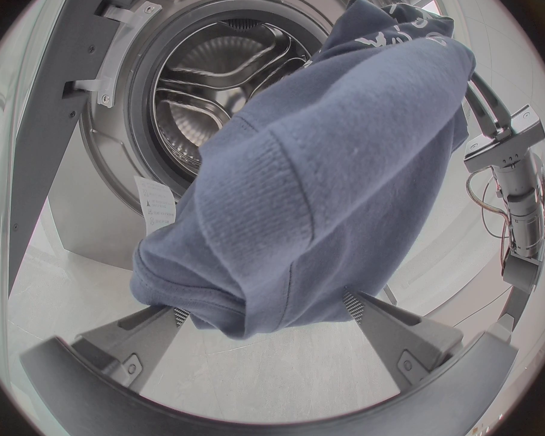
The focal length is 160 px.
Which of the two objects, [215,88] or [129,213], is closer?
[129,213]

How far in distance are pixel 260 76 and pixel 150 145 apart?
1.172 feet

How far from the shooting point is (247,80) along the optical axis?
32.4 cm

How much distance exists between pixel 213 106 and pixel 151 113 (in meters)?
0.248

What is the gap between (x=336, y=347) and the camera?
2.049 ft

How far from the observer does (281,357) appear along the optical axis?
17.25 inches

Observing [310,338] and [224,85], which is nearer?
[224,85]

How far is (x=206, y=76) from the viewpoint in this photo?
294 mm

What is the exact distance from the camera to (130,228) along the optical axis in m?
0.221

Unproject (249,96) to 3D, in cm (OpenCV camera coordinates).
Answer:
(-6.0, -33.8, 36.1)

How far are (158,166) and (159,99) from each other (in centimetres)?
30.6

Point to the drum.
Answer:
[219, 85]

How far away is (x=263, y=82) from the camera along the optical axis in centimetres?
34.3

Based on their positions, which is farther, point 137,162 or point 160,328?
point 137,162

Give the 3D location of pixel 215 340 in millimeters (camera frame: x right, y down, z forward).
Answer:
(-159, 350, 357)

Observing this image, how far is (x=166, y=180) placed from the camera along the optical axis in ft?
0.658

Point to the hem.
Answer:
(219, 308)

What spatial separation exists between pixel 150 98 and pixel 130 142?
0.070 m

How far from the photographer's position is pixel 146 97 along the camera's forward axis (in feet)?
0.411
